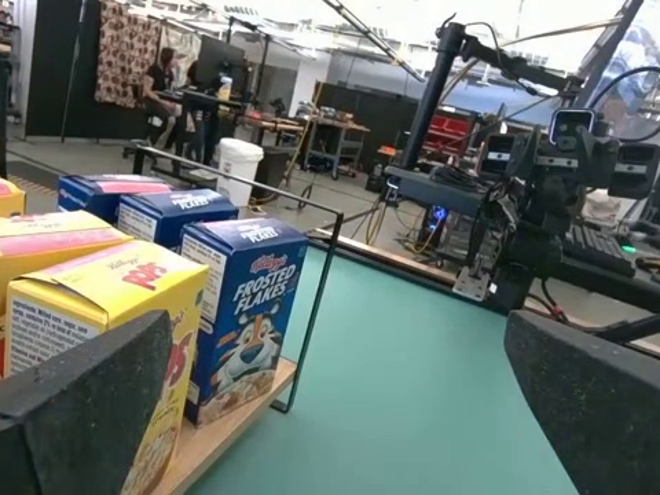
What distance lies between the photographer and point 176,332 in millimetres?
189

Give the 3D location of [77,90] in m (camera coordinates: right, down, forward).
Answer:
(-3.097, -1.934, 5.250)

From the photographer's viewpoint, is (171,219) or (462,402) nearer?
(171,219)

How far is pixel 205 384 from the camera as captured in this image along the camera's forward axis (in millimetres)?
263

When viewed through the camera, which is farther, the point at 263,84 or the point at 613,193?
the point at 263,84

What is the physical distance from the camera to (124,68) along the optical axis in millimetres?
5473

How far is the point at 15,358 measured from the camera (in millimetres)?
154

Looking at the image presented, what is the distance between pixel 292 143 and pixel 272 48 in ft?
3.630

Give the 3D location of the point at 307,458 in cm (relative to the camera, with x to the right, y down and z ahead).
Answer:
(-1.8, 15.9, 33.3)

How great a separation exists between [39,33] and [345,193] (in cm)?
388.6

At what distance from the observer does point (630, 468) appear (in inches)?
2.96

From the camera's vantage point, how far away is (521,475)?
37.7cm

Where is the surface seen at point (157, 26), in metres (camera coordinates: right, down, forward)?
(-2.167, -2.769, 5.443)

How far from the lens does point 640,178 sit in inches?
20.24

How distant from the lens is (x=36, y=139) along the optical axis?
505.1cm

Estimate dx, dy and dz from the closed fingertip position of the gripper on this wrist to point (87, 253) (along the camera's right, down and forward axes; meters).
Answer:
(-0.111, -0.017, 0.082)

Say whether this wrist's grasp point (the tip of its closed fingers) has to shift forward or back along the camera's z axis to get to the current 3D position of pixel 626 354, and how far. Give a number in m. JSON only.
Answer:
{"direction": "back", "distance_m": 0.026}

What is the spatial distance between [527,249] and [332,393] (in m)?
0.422

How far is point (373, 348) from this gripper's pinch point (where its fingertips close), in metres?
0.428

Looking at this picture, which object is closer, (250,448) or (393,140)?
(250,448)

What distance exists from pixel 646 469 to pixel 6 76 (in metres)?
4.065

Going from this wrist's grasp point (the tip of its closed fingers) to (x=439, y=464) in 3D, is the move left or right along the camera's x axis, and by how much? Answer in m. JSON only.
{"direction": "right", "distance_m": 0.085}

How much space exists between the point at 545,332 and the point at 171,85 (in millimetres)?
5289

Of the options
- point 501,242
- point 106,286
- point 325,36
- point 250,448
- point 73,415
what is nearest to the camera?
point 73,415

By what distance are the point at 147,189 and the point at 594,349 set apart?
0.944 feet

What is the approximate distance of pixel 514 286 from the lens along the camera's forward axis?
724mm

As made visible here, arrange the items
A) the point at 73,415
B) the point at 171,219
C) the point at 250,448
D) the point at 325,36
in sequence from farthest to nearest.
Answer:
the point at 325,36 > the point at 250,448 > the point at 171,219 > the point at 73,415
